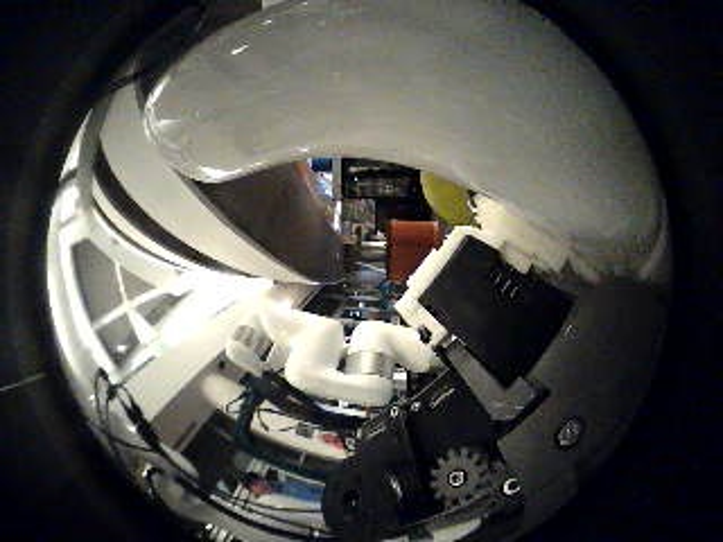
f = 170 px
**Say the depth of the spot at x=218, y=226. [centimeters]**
141.8 cm

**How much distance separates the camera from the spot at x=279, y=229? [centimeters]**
224.6 cm

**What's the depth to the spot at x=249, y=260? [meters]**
2.283 m

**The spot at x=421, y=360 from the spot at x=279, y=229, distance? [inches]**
95.2 in

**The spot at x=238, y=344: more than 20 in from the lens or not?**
no

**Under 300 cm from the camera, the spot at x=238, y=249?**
yes

